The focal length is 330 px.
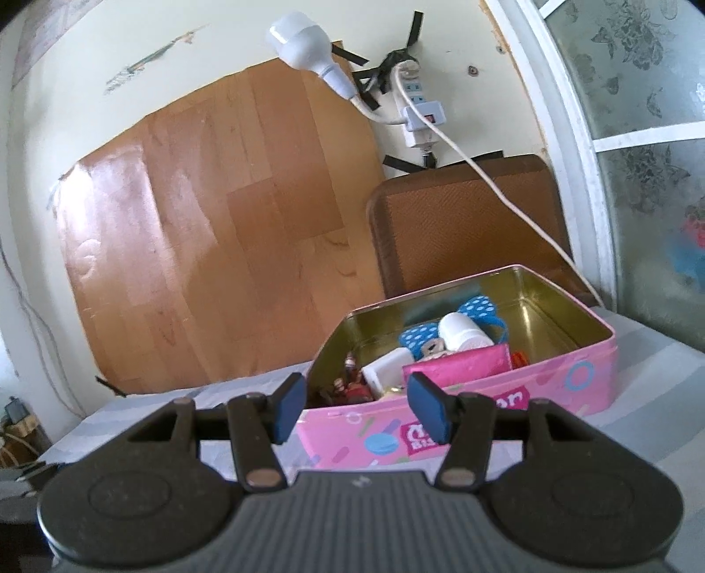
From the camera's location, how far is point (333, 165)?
488mm

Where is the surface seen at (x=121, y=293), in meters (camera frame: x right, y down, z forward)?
(-0.487, -0.028, 0.542)

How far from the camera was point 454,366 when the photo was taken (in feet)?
0.878

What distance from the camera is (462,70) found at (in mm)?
461

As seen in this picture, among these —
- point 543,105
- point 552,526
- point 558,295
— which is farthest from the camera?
point 543,105

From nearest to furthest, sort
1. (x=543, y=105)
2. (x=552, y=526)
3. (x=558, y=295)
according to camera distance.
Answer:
(x=552, y=526) < (x=558, y=295) < (x=543, y=105)

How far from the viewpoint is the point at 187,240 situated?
1.682ft

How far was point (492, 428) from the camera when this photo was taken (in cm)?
7.5

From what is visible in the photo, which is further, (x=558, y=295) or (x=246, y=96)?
(x=246, y=96)

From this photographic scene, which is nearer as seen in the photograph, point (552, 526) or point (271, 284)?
point (552, 526)

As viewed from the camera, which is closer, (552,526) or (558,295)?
(552,526)

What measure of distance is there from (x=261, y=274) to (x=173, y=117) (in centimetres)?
35.2

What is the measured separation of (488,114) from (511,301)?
336 mm

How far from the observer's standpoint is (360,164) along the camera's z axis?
49.0cm

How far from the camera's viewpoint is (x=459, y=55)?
453mm

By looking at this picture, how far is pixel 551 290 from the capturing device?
36.0 centimetres

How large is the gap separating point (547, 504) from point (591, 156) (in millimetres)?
603

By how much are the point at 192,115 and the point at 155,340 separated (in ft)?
1.443

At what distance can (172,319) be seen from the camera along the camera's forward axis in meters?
0.554

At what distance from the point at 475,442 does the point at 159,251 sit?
0.614 metres

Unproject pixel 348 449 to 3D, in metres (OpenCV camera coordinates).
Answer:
(-0.010, 0.122, 0.264)

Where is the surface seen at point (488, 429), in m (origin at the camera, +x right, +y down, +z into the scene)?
(0.032, 0.031, 0.074)

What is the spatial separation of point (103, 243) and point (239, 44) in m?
0.476
